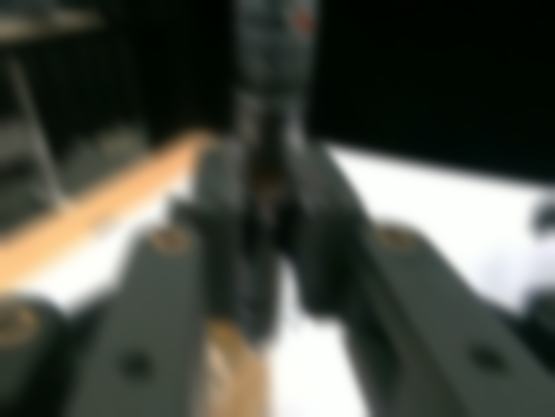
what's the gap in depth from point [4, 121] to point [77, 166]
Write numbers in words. nineteen inches
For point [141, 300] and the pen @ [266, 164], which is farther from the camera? the pen @ [266, 164]
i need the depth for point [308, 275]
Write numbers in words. four inches
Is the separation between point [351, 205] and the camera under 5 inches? yes
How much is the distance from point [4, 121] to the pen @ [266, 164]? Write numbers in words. seventy inches
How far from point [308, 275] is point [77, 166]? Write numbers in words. eighty-five inches
